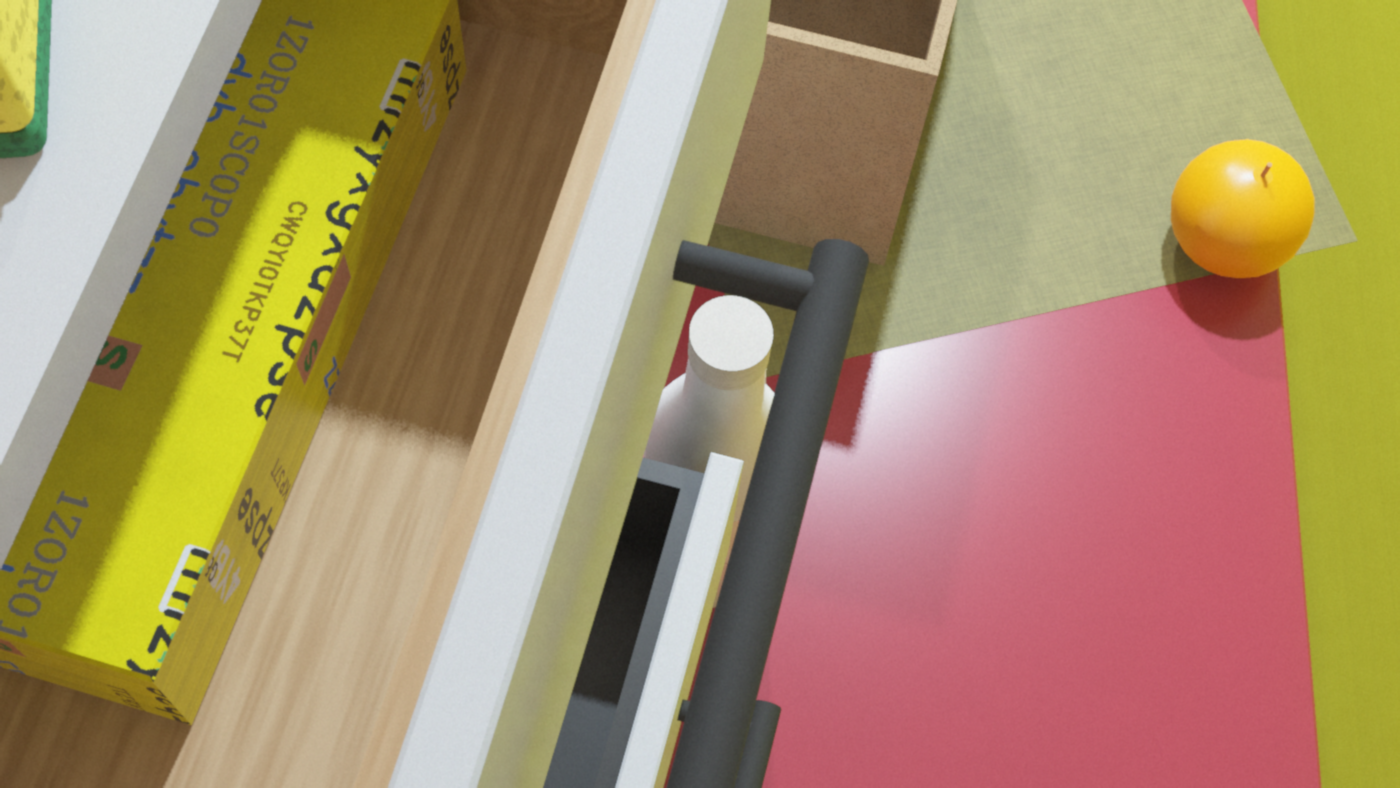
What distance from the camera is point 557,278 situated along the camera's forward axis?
0.303 metres

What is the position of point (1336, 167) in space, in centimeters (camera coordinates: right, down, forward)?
(54.4, -19.4, 150.6)

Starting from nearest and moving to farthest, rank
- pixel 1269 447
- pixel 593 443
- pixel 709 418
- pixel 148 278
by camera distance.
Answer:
pixel 593 443 → pixel 148 278 → pixel 709 418 → pixel 1269 447

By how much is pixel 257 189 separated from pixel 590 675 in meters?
0.368

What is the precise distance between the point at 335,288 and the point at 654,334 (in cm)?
6.9

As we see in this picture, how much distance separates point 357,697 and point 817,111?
512 millimetres

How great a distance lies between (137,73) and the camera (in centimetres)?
27.7

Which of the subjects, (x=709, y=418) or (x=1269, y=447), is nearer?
(x=709, y=418)

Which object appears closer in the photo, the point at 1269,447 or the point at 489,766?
the point at 489,766

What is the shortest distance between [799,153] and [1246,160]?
226mm

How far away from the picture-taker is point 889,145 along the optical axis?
81.5cm

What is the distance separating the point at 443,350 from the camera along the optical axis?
14.85 inches

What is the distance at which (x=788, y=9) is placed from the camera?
0.974 m

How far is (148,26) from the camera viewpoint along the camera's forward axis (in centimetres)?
28.0

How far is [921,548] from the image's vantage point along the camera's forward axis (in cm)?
85.0

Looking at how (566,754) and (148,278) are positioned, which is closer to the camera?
(148,278)

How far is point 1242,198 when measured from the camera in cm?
86.6

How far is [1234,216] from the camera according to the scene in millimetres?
867

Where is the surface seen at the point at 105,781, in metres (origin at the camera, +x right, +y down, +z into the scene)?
(-0.113, 0.074, 0.336)

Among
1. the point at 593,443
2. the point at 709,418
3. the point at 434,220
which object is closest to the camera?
the point at 593,443

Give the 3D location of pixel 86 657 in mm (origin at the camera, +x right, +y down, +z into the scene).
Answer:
(-109, 47, 313)

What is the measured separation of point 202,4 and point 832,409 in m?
0.617
